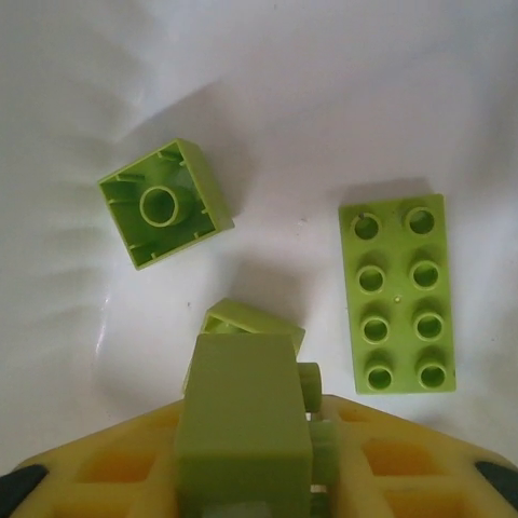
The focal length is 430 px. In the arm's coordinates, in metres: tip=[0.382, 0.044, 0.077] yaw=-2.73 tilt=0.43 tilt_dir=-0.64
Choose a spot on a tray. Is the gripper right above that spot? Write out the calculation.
Tray: at (32, 130)
Going straight down, the gripper lands at: (257, 420)
Gap right in the picture: about -0.063 m
Gap up in the picture: about 0.069 m
Picture right, in the arm's axes = (cos(yaw), sin(yaw)) = (cos(-2.73), sin(-2.73)) = (-0.916, -0.400)
Picture up, in the arm's axes = (-sin(yaw), cos(yaw)) = (0.400, -0.916)
Move = gap right * picture right + gap up * picture up = -0.063 * (-0.916, -0.400) + 0.069 * (0.400, -0.916) = (0.085, -0.038) m
Goal = tip + move = (0.382, 0.044) + (0.085, -0.038) = (0.467, 0.006) m
Distance to move = sqrt(0.085^2 + (-0.038)^2) = 0.093 m
Lined up (within 0.02 m)? 0.093 >= 0.02, so no
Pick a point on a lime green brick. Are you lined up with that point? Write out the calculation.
Lime green brick: at (240, 399)
Going straight down, the gripper lands at: (257, 420)
Gap right in the picture: about 0.003 m
Gap up in the picture: about 0.014 m
Picture right, in the arm's axes = (cos(yaw), sin(yaw)) = (cos(-2.73), sin(-2.73)) = (-0.916, -0.400)
Picture up, in the arm's axes = (-sin(yaw), cos(yaw)) = (0.400, -0.916)
Move = gap right * picture right + gap up * picture up = 0.003 * (-0.916, -0.400) + 0.014 * (0.400, -0.916) = (0.003, -0.014) m
Goal = tip + move = (0.382, 0.044) + (0.003, -0.014) = (0.385, 0.030) m
Distance to move = sqrt(0.003^2 + (-0.014)^2) = 0.014 m
Lined up (within 0.02 m)? 0.014 < 0.02, so yes
